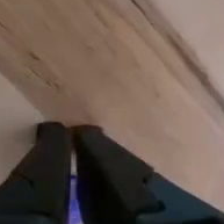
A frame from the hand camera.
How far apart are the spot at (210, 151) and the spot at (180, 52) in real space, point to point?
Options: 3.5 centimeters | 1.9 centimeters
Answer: 3.5 centimeters
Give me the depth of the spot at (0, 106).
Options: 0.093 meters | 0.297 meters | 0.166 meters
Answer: 0.093 meters
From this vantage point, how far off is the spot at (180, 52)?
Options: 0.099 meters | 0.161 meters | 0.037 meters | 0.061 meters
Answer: 0.099 meters
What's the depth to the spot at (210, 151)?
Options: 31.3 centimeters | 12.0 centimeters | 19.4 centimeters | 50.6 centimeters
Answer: 12.0 centimeters
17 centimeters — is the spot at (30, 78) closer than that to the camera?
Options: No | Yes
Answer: Yes
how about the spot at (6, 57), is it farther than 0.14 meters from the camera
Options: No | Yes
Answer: No
